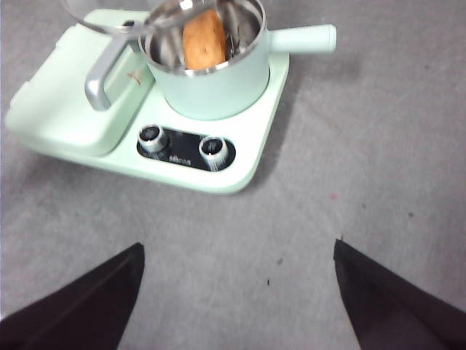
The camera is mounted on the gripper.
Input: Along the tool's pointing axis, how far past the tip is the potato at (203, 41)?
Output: approximately 311 mm
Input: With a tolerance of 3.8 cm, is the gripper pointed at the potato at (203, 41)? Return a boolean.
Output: false
